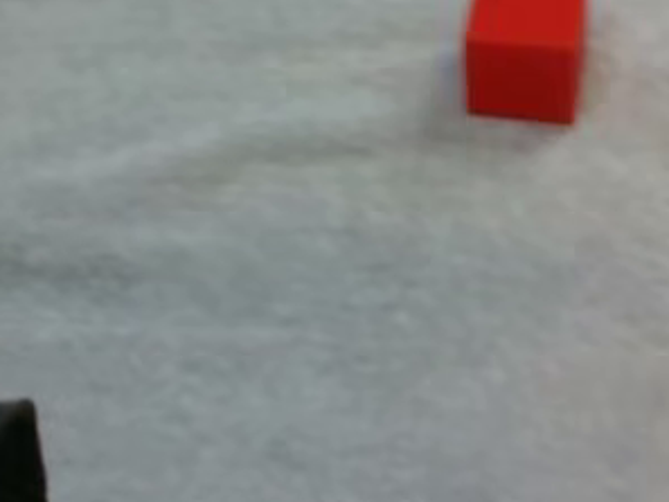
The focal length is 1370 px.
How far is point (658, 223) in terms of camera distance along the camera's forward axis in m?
0.47

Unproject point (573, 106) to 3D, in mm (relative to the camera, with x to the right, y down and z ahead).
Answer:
(86, -52, 493)

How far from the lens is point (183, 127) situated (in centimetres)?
51.6

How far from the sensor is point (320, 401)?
0.45 meters

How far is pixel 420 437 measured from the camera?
1.425 feet

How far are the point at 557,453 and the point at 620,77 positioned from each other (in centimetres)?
15.6

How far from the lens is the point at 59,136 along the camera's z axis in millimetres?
519

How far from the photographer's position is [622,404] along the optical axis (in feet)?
1.43

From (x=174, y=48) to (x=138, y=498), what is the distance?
0.631 feet

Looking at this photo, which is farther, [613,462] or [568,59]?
[568,59]

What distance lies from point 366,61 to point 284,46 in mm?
34

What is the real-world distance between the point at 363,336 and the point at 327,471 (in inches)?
1.96

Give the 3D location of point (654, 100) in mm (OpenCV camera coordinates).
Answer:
(117, -55, 503)

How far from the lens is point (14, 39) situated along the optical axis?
1.809 ft

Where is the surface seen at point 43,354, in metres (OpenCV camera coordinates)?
(-0.098, 0.035, 0.464)

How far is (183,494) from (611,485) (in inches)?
5.15

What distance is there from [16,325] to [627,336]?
0.673 ft

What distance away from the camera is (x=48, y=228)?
49.4 cm

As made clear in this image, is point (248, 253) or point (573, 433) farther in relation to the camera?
point (248, 253)

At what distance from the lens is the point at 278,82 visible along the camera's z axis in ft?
1.72
